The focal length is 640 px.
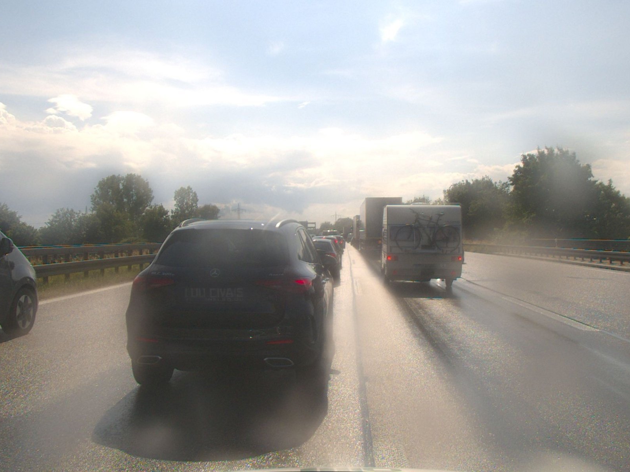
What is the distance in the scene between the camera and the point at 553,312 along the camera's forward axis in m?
12.7

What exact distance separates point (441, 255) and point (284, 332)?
13.1m

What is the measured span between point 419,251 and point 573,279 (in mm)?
7930

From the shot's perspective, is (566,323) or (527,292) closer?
(566,323)

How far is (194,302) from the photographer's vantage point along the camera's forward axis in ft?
17.8

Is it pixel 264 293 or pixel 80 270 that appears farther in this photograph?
pixel 80 270

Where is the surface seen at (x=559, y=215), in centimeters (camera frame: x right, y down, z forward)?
(2069, -163, 5363)

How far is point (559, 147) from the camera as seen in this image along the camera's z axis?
55.6m

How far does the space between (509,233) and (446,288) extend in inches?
1918

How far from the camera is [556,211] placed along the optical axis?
186ft

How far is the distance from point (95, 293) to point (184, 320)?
1253 cm

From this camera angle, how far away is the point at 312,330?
18.1 ft

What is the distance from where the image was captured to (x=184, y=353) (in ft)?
17.5

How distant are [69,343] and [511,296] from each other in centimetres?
1110

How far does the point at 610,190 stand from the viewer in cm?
5505

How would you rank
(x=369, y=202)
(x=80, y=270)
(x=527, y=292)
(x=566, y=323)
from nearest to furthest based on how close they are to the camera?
(x=566, y=323)
(x=527, y=292)
(x=80, y=270)
(x=369, y=202)

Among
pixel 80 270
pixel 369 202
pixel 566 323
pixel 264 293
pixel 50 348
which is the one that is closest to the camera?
pixel 264 293

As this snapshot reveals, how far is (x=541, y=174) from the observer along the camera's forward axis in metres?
56.4

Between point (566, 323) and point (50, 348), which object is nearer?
point (50, 348)

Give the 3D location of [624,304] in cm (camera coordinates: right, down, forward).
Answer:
(689, 145, 1415)

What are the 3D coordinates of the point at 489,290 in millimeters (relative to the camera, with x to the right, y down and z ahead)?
(4987, 1468, 18135)

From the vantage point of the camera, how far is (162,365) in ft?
18.0

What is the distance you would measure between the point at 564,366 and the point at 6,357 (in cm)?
681
